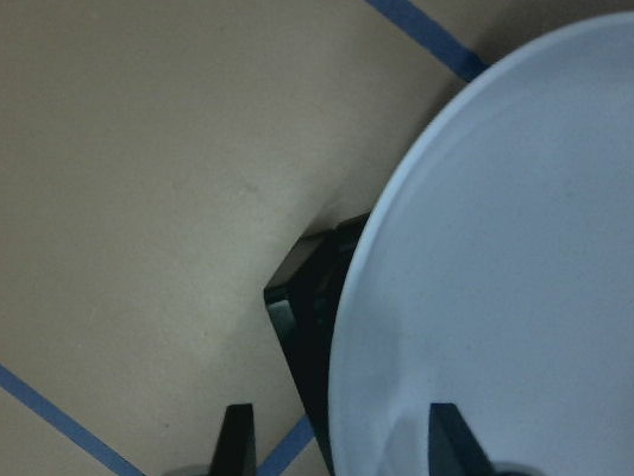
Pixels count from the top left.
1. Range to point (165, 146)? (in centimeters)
about 22.7 cm
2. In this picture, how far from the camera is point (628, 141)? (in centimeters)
about 17.6 cm
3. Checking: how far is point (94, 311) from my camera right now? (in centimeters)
about 24.5 cm
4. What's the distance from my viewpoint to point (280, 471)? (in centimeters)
about 25.2 cm
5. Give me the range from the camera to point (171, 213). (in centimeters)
about 23.3 cm
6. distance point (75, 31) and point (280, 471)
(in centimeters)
about 21.0 cm
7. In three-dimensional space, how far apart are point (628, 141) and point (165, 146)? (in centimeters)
about 16.8 cm
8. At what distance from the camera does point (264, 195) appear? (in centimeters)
about 22.8 cm
